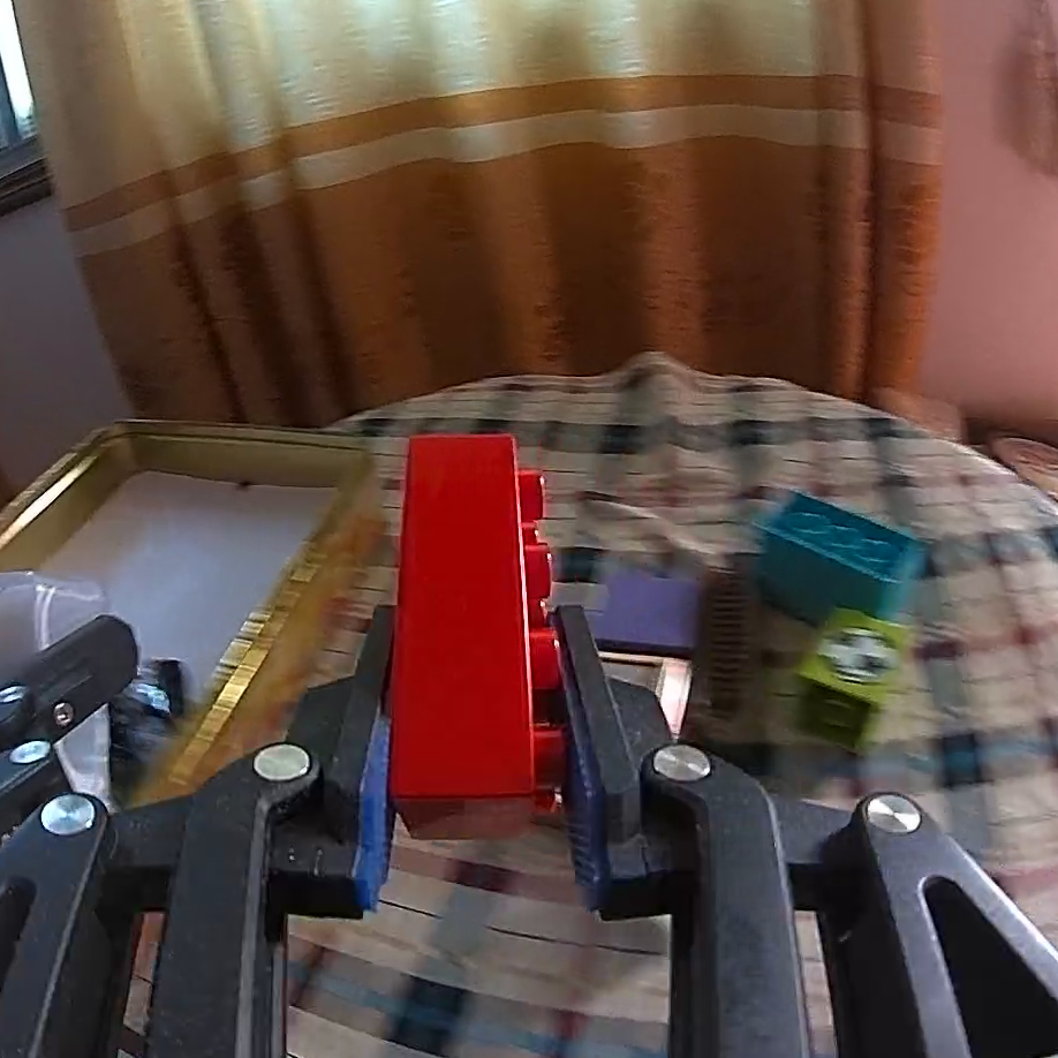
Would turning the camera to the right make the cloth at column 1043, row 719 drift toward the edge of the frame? no
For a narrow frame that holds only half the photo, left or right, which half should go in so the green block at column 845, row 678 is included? right
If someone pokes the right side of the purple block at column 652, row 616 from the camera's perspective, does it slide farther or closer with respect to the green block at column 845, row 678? farther
